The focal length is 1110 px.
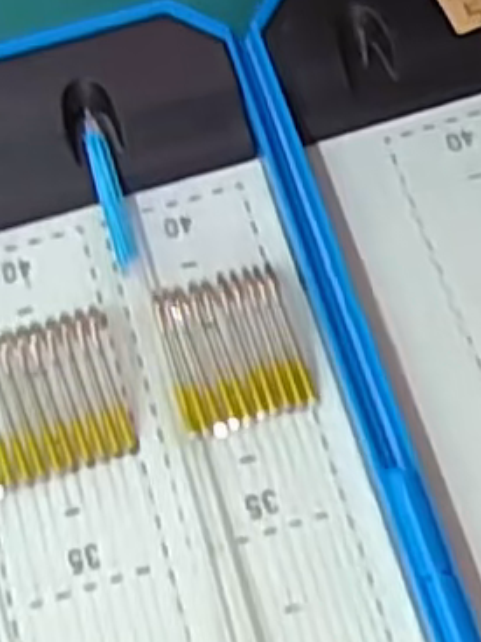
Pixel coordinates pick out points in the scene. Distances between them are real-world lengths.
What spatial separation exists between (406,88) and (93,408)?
7.0 cm

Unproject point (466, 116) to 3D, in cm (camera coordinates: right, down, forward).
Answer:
(3.6, -3.2, 17.4)

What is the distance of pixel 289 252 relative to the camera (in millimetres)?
169

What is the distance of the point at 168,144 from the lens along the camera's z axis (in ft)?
0.56

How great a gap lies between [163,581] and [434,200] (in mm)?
68

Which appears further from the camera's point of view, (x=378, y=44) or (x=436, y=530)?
(x=378, y=44)

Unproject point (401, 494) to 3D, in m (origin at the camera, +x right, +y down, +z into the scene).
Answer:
(0.021, 0.022, 0.152)

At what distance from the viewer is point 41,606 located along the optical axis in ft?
0.51

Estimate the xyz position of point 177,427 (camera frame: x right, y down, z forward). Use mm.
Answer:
(-9, 15, 161)

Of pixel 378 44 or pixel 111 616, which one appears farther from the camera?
pixel 378 44

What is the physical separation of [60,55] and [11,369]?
51 millimetres

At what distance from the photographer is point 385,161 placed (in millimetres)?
172

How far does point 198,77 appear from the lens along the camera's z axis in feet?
0.56

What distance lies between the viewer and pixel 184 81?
169 mm

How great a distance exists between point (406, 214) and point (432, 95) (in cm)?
2.1

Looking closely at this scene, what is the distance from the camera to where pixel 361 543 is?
0.16 m

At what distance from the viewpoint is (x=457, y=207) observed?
0.17 meters

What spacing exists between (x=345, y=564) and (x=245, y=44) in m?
0.08

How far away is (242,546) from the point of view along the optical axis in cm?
15.7
